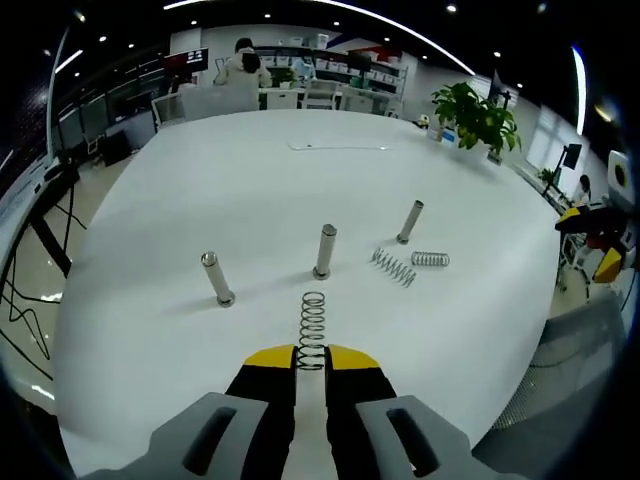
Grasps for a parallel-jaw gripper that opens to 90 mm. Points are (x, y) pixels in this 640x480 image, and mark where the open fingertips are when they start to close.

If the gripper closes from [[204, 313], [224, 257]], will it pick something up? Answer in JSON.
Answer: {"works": true}

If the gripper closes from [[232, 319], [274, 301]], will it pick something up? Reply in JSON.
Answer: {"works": false, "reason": "misses"}

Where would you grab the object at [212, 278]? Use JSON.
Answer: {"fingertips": [[200, 291], [237, 274]]}

